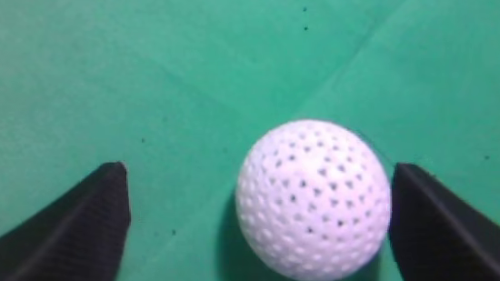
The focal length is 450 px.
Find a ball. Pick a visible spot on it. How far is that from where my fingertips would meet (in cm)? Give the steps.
Where the fingertips would meet: at (263, 197), depth ≈ 12.0 cm
Ball: at (315, 200), depth ≈ 10.1 cm
Forward = object depth - fingertip depth = 10.1 - 12.0 = -1.9 cm
Right of the fingertips ≈ 1.1 cm
Down from the fingertips ≈ -0.4 cm
Total distance = √(forward² + right² + down²) = √((-1.9)² + 1.1² + (-0.4)²) = 2.2 cm
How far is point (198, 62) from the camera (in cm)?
14.0
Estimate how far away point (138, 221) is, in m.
0.113
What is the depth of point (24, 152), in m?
0.129
